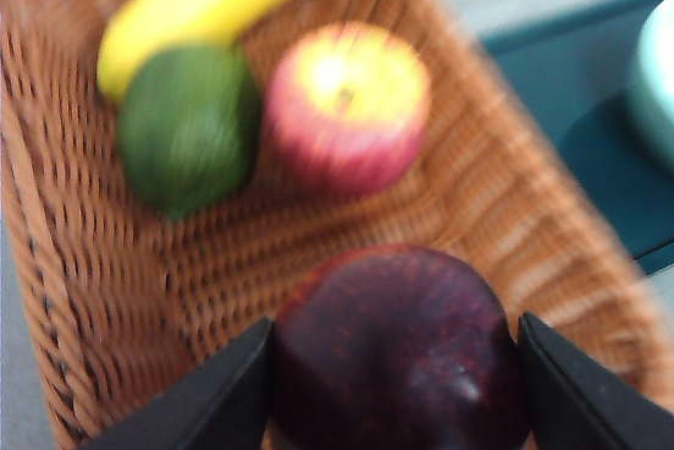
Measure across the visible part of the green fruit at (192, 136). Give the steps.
True span ≈ 6.8 cm
Endpoints: (164, 50), (215, 202)
Span in the image = √((215 - 164)² + (202 - 50)²) = 160 px
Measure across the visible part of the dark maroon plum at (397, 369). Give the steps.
True span ≈ 4.8 cm
Endpoints: (274, 369), (518, 369)
Span in the image = 518 - 274 = 244 px
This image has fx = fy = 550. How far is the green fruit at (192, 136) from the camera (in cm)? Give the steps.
Distance = focal length × true span / span in the image = 550 × 6.8 / 160 = 23.4 cm
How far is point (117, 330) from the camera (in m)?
0.20
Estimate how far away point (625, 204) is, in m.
0.29
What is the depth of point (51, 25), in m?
0.26
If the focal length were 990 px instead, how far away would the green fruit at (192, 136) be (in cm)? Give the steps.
Distance = focal length × true span / span in the image = 990 × 6.8 / 160 = 42.1 cm
